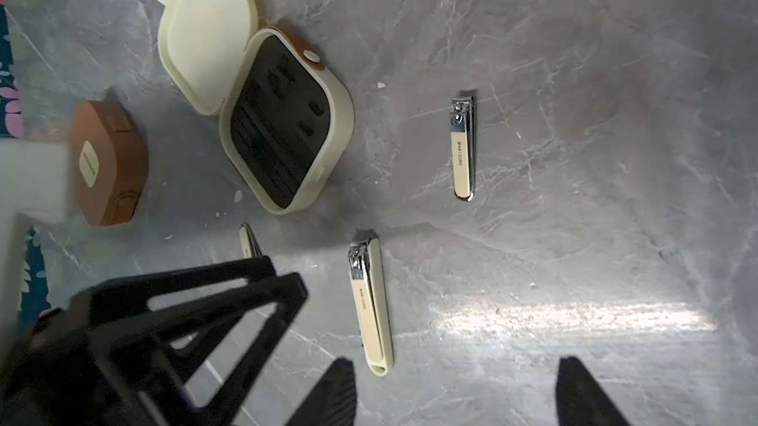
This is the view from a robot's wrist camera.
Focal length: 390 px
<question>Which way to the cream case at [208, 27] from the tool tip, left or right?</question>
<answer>Left, as far as I can tell.</answer>
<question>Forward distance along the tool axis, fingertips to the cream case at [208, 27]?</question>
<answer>About 11.2 in, forward only.</answer>
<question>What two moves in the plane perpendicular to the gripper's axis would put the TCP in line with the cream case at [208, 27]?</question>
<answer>It's 7.9 in left and 1.5 in up.</answer>
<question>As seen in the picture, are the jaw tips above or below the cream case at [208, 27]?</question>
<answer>The jaw tips appear below the cream case at [208, 27] in the picture.</answer>
